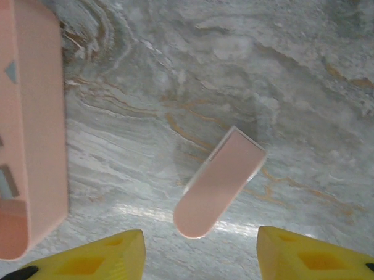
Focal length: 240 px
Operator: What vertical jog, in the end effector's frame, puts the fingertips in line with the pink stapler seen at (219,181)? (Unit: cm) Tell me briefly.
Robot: Approximately 0.2 centimeters up.
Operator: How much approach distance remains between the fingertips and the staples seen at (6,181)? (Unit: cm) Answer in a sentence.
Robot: The staples seen at (6,181) are 9.7 centimeters ahead.
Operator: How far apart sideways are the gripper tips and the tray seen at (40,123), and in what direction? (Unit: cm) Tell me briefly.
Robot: For the tray seen at (40,123): 10.3 centimeters to the left.
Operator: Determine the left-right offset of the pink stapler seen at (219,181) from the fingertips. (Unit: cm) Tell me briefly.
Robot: Roughly 1.0 centimeters to the right.
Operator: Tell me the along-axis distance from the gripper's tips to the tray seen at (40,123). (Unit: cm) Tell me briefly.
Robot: 7.8 centimeters along the approach axis.
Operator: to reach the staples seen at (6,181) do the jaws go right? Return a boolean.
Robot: False
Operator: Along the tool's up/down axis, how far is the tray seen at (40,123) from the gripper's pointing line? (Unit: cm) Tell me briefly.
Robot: 2.0 centimeters up relative to the gripper axis.
